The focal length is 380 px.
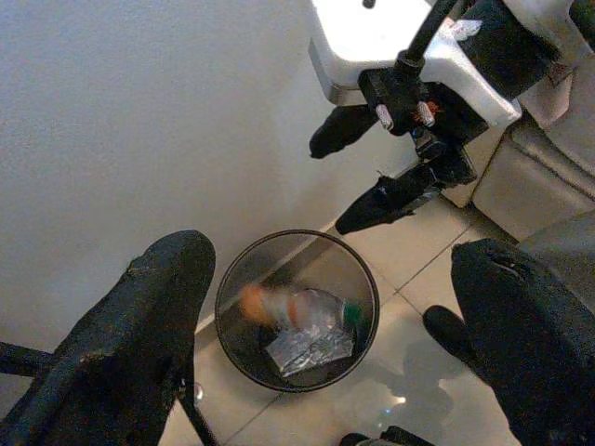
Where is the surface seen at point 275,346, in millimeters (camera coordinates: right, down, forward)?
(-49, 241, 737)

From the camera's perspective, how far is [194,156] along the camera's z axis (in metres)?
0.450

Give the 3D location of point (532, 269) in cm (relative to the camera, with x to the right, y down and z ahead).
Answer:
(4.7, 1.0, 7.6)

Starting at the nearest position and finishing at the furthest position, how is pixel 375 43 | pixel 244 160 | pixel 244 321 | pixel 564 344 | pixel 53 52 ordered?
pixel 564 344 → pixel 375 43 → pixel 53 52 → pixel 244 160 → pixel 244 321

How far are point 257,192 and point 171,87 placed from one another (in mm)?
238

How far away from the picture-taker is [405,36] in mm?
147

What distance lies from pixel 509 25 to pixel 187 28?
0.920ft

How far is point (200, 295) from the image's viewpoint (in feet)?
0.309

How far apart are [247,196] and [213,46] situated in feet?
0.799

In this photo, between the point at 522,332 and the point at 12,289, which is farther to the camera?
the point at 12,289

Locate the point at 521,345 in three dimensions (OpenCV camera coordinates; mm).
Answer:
(42, 24, 72)

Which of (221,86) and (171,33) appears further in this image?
(221,86)

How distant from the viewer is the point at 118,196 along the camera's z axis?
16.38 inches

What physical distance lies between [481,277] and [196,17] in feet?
1.134

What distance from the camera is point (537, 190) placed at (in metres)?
0.683

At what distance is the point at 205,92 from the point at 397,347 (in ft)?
1.984

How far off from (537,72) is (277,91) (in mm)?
346

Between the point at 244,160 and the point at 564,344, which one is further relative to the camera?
the point at 244,160

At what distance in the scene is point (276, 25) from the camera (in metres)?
0.398

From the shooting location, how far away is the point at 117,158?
384 mm

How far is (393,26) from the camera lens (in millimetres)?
148

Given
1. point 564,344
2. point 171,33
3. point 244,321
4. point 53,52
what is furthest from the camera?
point 244,321

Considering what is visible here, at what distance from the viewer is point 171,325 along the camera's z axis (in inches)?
2.93
